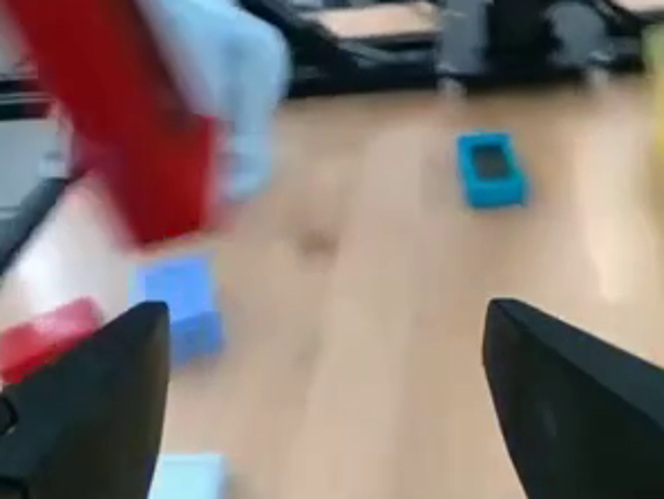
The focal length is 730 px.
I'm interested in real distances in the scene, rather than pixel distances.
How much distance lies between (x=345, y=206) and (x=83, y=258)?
18.2cm

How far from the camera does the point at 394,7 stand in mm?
730

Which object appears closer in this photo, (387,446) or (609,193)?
(387,446)

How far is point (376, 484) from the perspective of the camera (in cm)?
32.4

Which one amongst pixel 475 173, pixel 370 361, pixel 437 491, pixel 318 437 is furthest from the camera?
pixel 475 173

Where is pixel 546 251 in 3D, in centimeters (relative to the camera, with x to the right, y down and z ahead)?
(12.0, 0.1, 42.3)

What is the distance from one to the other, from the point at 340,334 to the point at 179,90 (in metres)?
0.305

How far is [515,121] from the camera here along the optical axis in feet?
1.755

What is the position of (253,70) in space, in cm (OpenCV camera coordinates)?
(-5.3, -12.0, 48.1)

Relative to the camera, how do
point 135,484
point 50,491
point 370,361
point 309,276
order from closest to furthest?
1. point 50,491
2. point 135,484
3. point 370,361
4. point 309,276

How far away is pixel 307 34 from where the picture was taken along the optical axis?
0.586 m

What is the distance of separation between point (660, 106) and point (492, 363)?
1.359 feet

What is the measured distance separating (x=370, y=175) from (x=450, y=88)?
0.389ft

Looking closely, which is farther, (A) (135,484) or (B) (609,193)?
(B) (609,193)

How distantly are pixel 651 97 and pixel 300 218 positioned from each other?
0.876 feet

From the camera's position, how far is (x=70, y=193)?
0.559m

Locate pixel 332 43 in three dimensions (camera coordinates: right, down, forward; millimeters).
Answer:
(-1, -169, 590)

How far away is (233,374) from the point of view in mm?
385

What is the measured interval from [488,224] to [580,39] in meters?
0.213

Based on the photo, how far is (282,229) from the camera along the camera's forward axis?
18.85 inches

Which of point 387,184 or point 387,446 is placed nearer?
point 387,446

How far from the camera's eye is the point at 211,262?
1.517 ft

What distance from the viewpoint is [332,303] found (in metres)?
0.417
